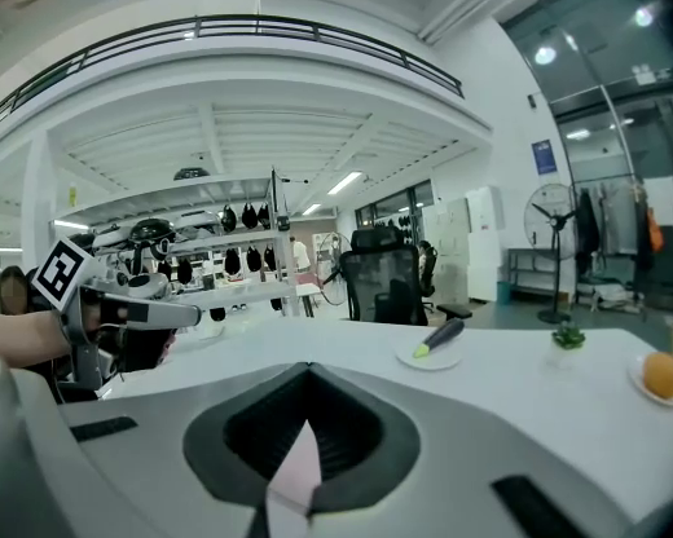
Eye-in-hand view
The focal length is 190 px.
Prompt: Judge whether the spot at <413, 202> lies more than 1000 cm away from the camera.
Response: no

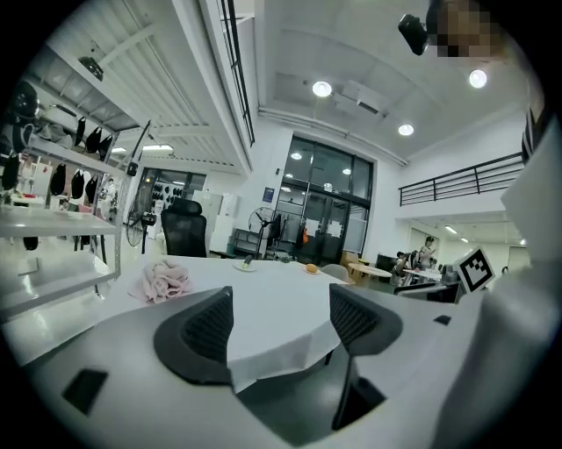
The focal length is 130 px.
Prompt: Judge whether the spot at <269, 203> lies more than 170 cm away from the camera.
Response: yes

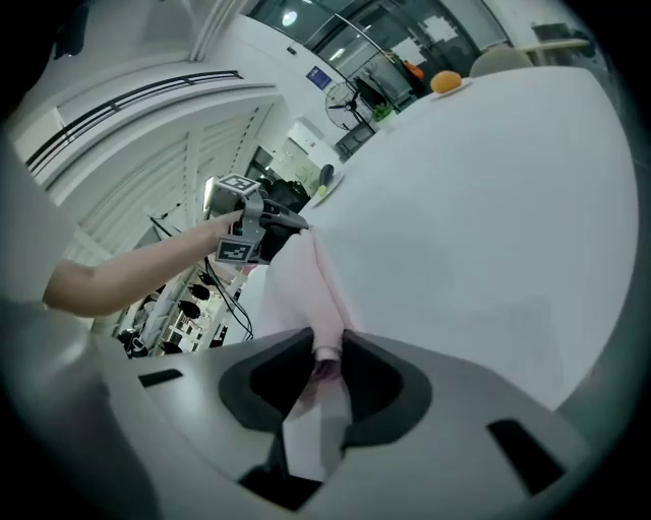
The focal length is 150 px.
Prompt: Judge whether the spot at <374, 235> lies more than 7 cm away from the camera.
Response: yes

